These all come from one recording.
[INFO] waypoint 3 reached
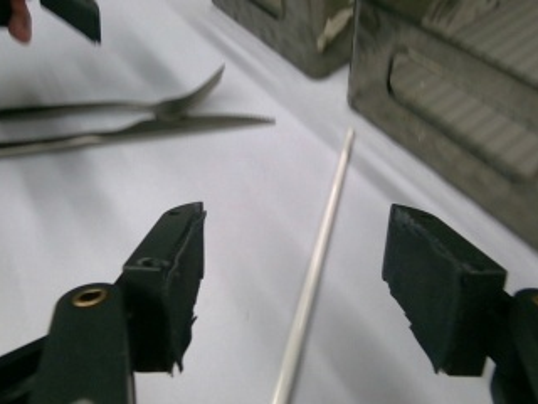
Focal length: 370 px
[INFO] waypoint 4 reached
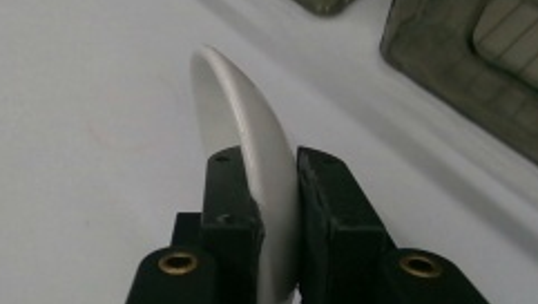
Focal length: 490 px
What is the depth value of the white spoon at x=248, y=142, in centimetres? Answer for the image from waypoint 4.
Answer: Approximately 9.8 cm.
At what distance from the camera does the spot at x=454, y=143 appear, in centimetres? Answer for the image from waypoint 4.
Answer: Its depth is about 19.2 cm.
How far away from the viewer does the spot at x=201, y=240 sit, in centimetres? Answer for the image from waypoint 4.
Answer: Roughly 7.3 cm.
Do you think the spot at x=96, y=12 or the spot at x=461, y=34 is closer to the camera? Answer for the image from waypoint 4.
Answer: Pretty sure it's the spot at x=461, y=34.
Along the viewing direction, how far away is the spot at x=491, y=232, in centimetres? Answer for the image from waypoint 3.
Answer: About 18.6 cm.
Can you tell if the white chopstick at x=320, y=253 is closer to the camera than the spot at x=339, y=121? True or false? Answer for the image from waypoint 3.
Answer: True
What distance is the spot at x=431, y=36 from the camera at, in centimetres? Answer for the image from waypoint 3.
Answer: Somewhere near 15.6 cm.
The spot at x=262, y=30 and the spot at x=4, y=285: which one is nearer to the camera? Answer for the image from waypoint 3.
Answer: Going with the spot at x=4, y=285.
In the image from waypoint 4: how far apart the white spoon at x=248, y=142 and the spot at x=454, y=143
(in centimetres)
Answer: About 11.9 cm.
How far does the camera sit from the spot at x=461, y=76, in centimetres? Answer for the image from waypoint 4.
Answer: Estimated at 18.5 cm.
